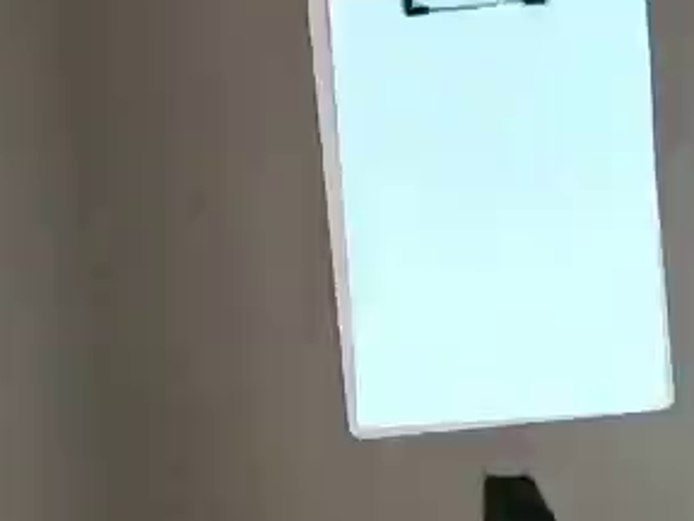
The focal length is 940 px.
[request] How far into the scene is the point at <167, 174>, counting from the camera in centimetres?
[reply] 62.2
[request] For the log: distance between the clipboard near <495, 196> and the point at <285, 452> in centimetres?
[reply] 22.5
[request] Looking at this photo, what's the depth of the point at <206, 124> in centimetres?
[reply] 62.0
[request] Looking at this photo, what's the depth of the clipboard near <495, 196> in centimetres?
[reply] 64.0
[request] Distance of the point at <49, 297> from the lens in centimetres?
[reply] 62.8
[request] Quick one: depth of the point at <678, 153> in centimetres?
[reply] 64.5
